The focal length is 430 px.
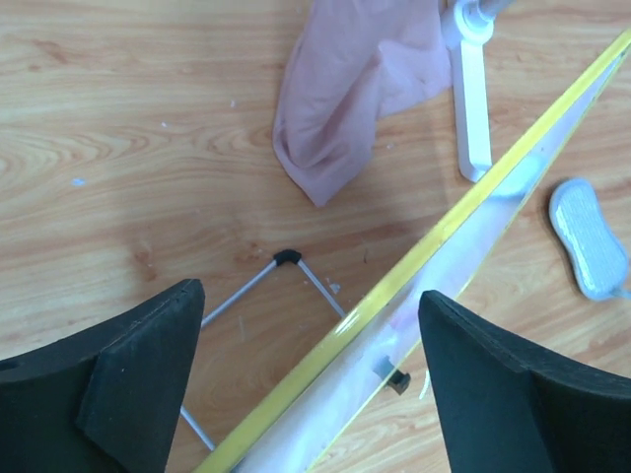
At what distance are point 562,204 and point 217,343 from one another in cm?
42.3

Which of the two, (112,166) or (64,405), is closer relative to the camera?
(64,405)

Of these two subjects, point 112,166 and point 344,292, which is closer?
point 112,166

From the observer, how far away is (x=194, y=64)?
1.233 ft

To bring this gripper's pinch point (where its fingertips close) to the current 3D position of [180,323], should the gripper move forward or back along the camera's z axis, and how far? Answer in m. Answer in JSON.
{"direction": "back", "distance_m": 0.025}

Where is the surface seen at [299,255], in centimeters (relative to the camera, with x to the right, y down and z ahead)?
(-1.5, 1.7, 38.8)

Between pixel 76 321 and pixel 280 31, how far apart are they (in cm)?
31.6

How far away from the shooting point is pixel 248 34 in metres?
0.40

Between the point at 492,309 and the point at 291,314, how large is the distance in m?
0.23

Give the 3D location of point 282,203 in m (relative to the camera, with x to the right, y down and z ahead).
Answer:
(-0.030, -0.030, 0.391)

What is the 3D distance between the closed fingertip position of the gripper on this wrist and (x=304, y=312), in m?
0.24

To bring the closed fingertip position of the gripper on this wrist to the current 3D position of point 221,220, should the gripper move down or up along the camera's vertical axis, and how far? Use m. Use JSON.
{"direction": "up", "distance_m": 0.034}

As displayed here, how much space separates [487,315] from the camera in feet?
1.52

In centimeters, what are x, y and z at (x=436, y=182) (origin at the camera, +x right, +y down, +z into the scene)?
(13.0, -5.8, 46.0)

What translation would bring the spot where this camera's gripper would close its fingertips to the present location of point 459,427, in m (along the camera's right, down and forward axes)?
(0.039, 0.028, -0.043)

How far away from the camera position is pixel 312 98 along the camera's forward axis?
0.36 metres

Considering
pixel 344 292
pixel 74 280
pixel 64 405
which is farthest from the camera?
pixel 344 292

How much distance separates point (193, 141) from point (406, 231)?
0.23 metres

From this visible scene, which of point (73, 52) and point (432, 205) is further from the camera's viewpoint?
point (432, 205)

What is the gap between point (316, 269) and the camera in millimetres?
395

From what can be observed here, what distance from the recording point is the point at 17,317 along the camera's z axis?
302 millimetres

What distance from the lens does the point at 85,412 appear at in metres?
0.07

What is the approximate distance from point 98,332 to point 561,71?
2.121 ft

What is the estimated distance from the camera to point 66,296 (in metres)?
0.32

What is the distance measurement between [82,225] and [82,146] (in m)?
0.06

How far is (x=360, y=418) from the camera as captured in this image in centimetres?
39.2

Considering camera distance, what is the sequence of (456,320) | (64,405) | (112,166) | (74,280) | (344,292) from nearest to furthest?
(64,405) → (456,320) → (74,280) → (112,166) → (344,292)
